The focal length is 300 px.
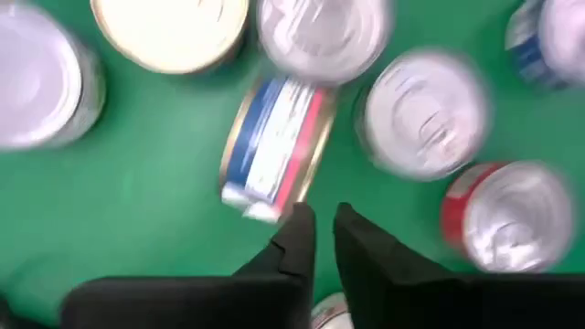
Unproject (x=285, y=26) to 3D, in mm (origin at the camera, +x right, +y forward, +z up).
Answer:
(-6, 184, 89)

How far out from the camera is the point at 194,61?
0.17 m

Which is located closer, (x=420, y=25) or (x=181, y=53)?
(x=181, y=53)

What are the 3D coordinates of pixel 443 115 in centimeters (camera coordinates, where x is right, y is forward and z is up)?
(9.9, 19.7, 3.5)

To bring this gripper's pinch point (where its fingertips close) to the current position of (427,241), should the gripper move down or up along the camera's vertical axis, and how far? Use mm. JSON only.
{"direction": "down", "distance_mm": 40}

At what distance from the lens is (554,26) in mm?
212

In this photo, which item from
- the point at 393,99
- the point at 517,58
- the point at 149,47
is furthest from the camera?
the point at 517,58

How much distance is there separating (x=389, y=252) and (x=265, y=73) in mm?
177

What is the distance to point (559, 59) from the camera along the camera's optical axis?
213 millimetres

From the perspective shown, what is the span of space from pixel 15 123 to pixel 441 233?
11.73 inches

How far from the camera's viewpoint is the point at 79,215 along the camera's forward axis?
20.8cm

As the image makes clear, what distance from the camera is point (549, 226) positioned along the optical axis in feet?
0.70

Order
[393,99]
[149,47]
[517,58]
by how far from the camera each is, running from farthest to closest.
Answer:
[517,58] > [393,99] > [149,47]

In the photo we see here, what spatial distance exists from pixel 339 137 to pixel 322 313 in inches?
5.15

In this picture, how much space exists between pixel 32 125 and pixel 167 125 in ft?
0.24

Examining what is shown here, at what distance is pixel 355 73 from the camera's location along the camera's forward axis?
0.627 feet

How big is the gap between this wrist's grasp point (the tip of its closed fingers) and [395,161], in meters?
0.10

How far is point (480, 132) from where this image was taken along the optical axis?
201 mm

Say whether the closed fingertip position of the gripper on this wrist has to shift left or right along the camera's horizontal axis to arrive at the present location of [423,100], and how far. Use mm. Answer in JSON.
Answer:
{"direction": "right", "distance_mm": 75}

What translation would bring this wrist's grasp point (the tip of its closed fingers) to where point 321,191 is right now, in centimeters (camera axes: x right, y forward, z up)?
(1.0, 11.4, 0.1)

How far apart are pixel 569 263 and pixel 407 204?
0.16 metres

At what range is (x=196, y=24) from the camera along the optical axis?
0.551ft

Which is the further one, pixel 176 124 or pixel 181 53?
pixel 176 124

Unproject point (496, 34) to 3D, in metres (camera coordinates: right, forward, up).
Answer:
(0.163, 0.237, 0.108)

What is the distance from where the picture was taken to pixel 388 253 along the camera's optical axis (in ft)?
0.22

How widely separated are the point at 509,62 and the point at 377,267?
0.859ft
